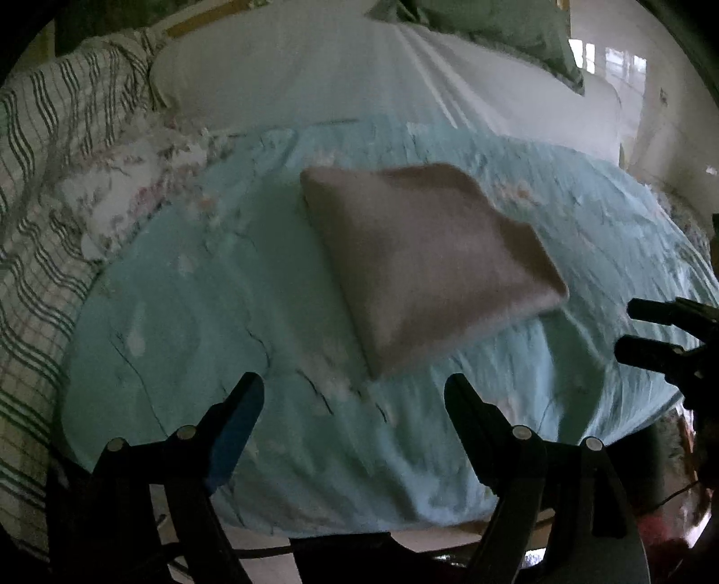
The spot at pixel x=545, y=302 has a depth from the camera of 9.4 inches.
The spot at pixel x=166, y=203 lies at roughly 17.6 inches from the camera.
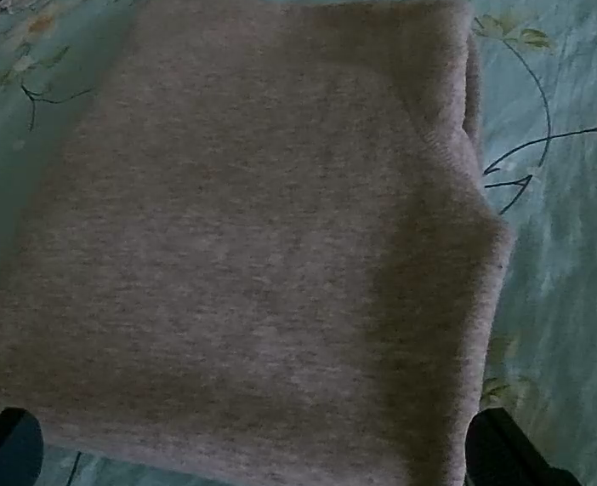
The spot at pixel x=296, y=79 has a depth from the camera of 10.5 inches.
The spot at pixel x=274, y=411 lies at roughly 6.8 inches from the camera.
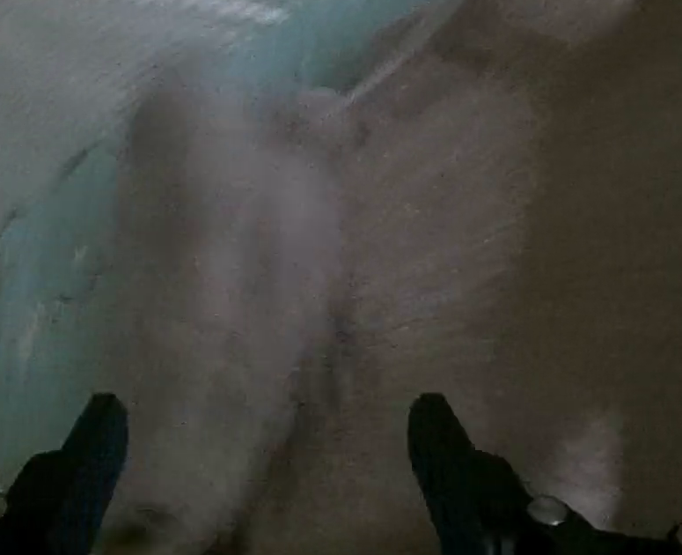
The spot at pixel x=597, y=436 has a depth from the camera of 5.1 inches.
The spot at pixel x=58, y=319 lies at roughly 17.2 inches from the camera.
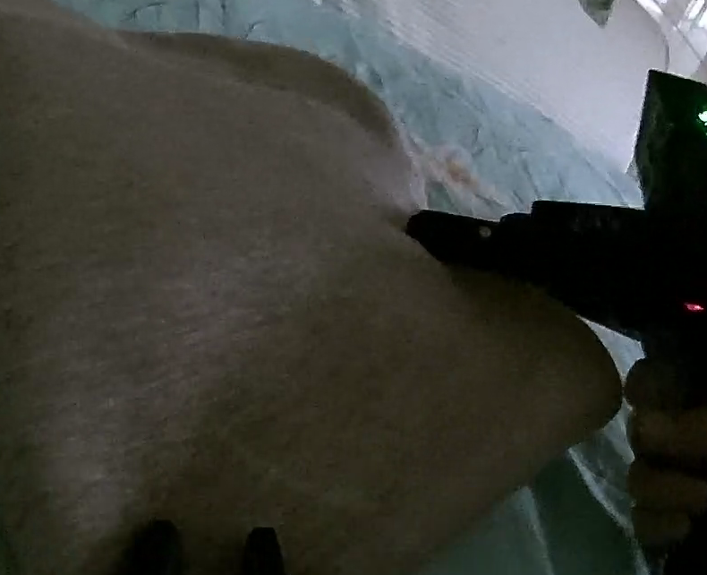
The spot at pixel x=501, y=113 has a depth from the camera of 26.1 inches.
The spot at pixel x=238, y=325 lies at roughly 5.6 inches from the camera.
